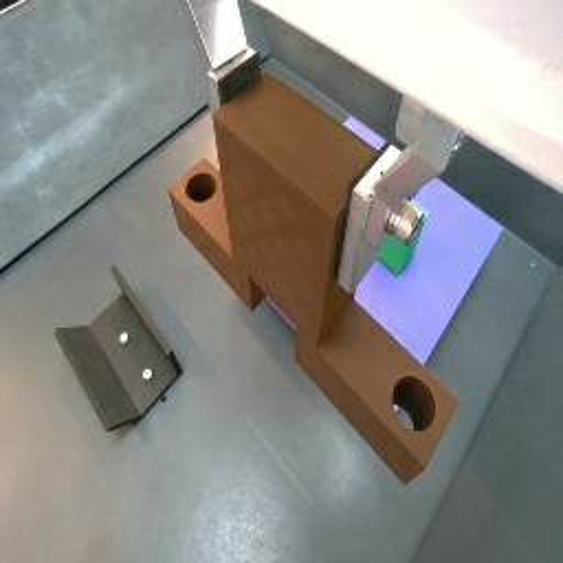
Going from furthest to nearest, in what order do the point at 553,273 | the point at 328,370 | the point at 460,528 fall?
1. the point at 553,273
2. the point at 460,528
3. the point at 328,370

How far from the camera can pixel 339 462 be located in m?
0.36

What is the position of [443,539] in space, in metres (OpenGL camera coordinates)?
(0.154, -0.178, -0.311)

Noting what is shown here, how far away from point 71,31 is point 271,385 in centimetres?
47.1

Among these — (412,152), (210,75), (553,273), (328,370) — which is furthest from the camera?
(553,273)

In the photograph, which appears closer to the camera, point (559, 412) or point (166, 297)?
point (559, 412)

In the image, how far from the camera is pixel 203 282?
17.81 inches

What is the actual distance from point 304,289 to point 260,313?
11.45 inches

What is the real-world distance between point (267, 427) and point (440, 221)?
0.904 feet

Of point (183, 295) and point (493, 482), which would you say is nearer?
point (493, 482)

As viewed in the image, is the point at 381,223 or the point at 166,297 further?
the point at 166,297

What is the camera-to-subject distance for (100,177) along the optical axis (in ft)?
1.70

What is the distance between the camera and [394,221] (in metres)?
0.11

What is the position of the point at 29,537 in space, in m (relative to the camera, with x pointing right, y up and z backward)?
(-0.244, -0.191, -0.338)

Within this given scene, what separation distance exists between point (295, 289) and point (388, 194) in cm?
5.9

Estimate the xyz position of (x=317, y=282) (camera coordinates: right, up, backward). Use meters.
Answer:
(0.016, 0.000, -0.133)

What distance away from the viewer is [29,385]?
0.40 m

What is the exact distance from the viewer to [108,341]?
1.360 ft

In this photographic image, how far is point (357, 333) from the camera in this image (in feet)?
0.56

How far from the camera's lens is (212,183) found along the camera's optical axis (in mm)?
224

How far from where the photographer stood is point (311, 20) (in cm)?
8.2

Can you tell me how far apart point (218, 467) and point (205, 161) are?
0.25 meters

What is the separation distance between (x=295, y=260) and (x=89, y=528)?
0.34 m
